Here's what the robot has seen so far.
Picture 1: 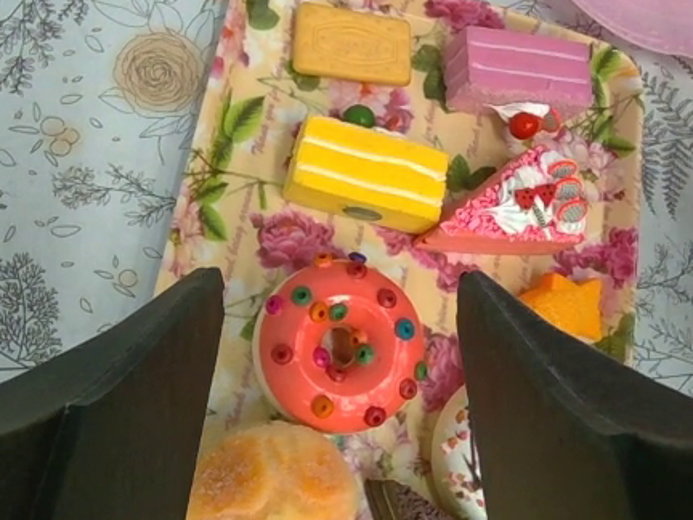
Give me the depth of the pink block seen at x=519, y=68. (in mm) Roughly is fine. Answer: 320mm
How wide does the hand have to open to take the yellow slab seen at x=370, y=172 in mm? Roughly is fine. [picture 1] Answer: 39mm
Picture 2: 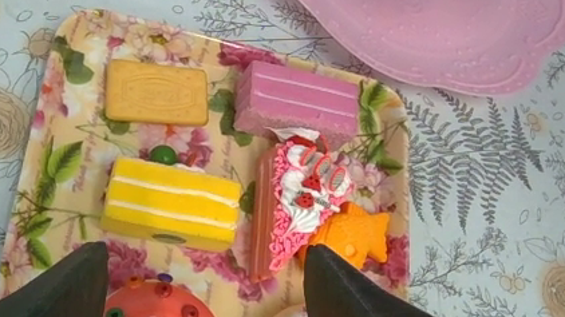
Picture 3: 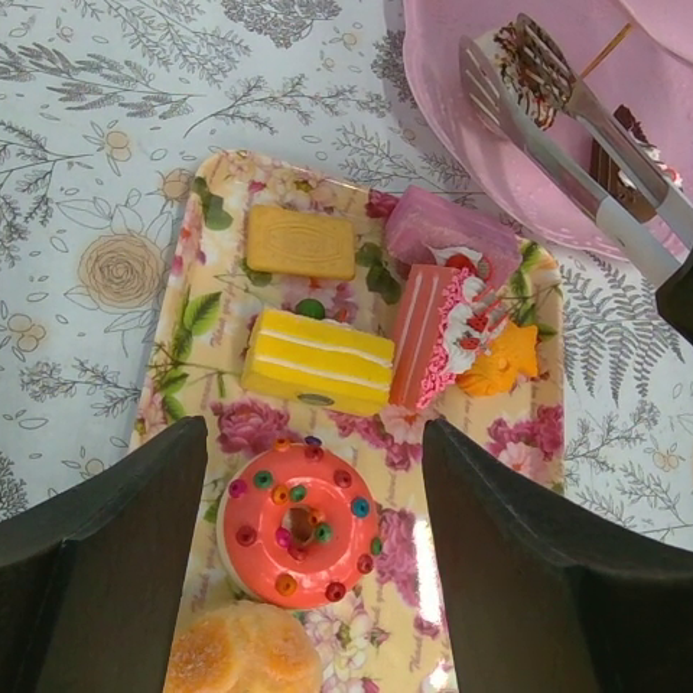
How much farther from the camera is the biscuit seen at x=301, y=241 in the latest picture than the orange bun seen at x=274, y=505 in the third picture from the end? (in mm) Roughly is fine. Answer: 76mm
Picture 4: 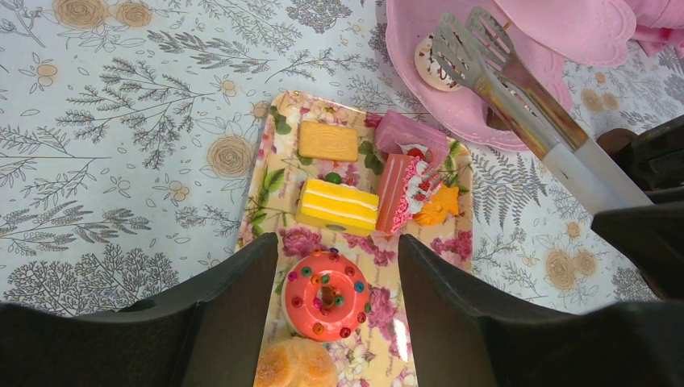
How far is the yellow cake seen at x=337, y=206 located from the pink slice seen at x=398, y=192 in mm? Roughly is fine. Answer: 55mm
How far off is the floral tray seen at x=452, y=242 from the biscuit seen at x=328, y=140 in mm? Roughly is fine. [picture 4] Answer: 157mm
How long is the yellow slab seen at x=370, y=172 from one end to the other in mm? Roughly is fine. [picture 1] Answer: 66mm
